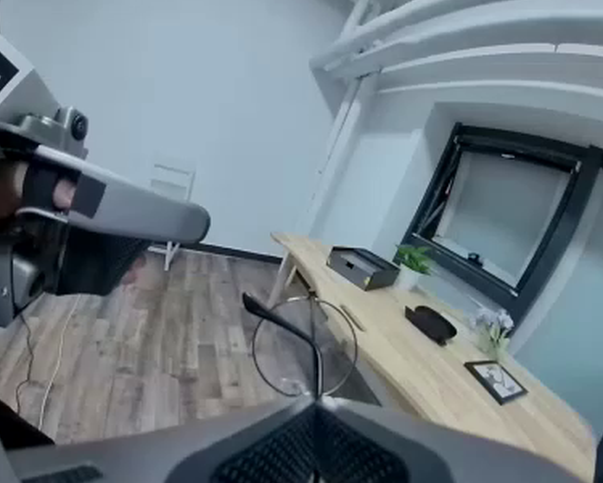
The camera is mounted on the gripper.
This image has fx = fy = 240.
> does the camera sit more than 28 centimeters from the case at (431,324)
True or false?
true
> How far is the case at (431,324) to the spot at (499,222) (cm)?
109.2
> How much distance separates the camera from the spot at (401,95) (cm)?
166.5
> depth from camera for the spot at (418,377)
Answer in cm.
43.4
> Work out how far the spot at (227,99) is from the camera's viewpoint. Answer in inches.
76.7
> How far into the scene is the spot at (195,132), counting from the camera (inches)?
77.5
